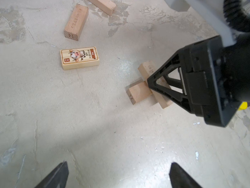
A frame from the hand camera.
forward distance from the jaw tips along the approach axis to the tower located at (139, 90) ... 4.6 inches.
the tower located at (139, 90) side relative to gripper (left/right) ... Right.
